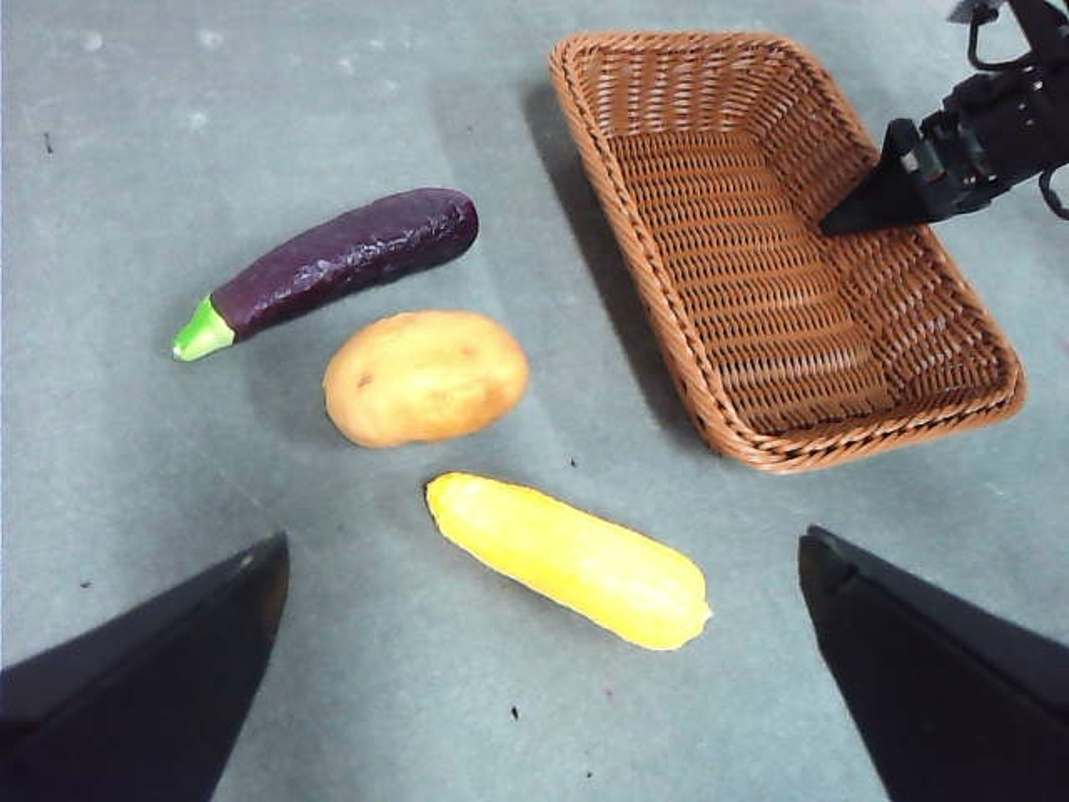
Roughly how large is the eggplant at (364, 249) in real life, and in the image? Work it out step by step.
Real size ~ 15.8 cm
Opposite edges: (190, 317), (475, 206)
Size in the image = sqrt((475 - 190)**2 + (317 - 206)**2) = 306 px
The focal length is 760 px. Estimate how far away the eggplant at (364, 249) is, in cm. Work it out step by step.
Distance = focal length * real size / size in the image = 760 * 15.8 / 306 = 39.2 cm
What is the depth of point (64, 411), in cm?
34.5
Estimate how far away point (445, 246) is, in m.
0.413
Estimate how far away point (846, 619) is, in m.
0.115
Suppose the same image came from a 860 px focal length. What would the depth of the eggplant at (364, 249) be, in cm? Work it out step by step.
Distance = focal length * real size / size in the image = 860 * 15.8 / 306 = 44.4 cm
